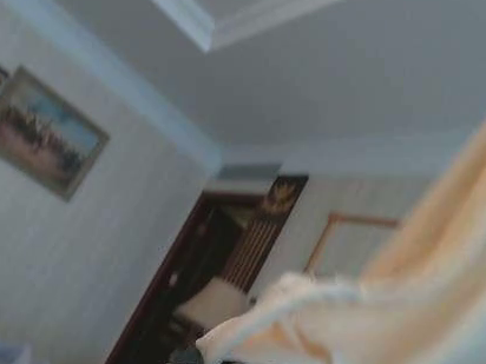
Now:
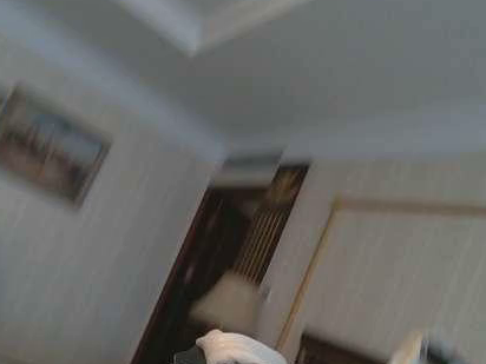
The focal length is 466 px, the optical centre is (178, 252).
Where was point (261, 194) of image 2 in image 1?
[256, 204]
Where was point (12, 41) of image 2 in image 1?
[22, 20]
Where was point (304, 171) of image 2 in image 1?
[302, 184]
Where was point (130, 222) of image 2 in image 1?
[119, 218]
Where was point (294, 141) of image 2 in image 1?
[293, 155]
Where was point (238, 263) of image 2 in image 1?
[227, 270]
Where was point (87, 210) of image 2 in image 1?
[79, 200]
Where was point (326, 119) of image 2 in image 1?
[328, 135]
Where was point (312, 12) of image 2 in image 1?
[331, 19]
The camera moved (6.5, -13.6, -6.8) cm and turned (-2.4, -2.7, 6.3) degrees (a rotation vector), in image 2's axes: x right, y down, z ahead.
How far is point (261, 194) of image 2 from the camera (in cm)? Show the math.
Match in image 1: (256, 204)
Lens distortion: small
Corrected for the turn = (256, 204) rotated by (2.4, 2.7, -6.3) degrees = (272, 174)
Shift in y = 174 - 194 = -20 px
Pixels from centre = 174 - 252 = -78 px
Depth = (focal length × move down - pixels from centre × move ahead) / shift = (466 × (-13.6) - (-78) × (-6.8)) / (-20) = (-6337.6 - 530.4) / (-20) = -6868 / (-20) = 343.4 cm
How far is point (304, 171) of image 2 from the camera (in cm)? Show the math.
Match in image 1: (302, 184)
Lens distortion: small
Corrected for the turn = (302, 184) rotated by (2.4, 2.7, -6.3) degrees = (317, 148)
Shift in y = 148 - 171 = -23 px
Pixels from centre = 148 - 252 = -104 px
Depth = (focal length × move down - pixels from centre × move ahead) / shift = (466 × (-13.6) - (-104) × (-6.8)) / (-23) = (-6337.6 - 707.2) / (-23) = -7044.8 / (-23) = 306.3 cm
